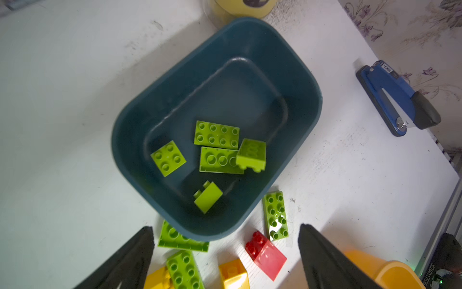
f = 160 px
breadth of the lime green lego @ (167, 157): 3 centimeters
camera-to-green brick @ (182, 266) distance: 21 centimeters
